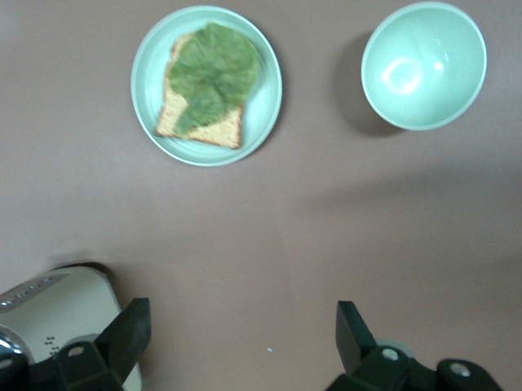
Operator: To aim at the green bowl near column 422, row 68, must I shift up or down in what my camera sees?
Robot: up
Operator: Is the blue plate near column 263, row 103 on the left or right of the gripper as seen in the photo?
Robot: right
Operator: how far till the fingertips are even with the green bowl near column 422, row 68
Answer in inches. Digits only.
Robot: 9.6
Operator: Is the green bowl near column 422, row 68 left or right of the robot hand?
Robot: right
